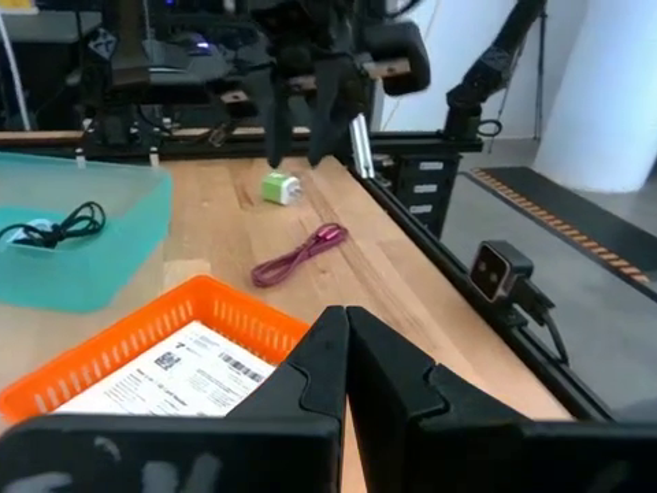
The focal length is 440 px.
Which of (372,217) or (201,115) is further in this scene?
(201,115)

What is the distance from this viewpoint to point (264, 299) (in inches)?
16.01

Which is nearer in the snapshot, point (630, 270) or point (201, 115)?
point (201, 115)

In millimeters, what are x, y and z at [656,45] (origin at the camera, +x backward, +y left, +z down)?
(-2800, -1958, -1202)

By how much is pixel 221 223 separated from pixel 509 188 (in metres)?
2.963

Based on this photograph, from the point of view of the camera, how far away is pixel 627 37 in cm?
284.1

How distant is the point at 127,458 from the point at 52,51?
42.02 inches

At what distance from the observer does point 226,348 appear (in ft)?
0.976

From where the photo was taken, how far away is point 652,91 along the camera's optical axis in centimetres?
292.3

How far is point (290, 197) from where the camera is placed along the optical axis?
1.945 feet

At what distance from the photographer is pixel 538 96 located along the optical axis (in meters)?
3.714

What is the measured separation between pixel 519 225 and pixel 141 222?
8.333 feet

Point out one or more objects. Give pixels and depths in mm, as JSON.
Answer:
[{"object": "purple strap", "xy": [299, 254], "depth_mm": 471}]

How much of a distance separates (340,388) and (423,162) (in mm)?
804

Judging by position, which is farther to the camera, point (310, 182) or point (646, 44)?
point (646, 44)

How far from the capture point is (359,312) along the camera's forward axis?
0.332 ft

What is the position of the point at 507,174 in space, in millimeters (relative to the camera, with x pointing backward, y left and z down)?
(-3392, -1318, -533)

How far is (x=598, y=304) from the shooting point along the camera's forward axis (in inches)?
77.64
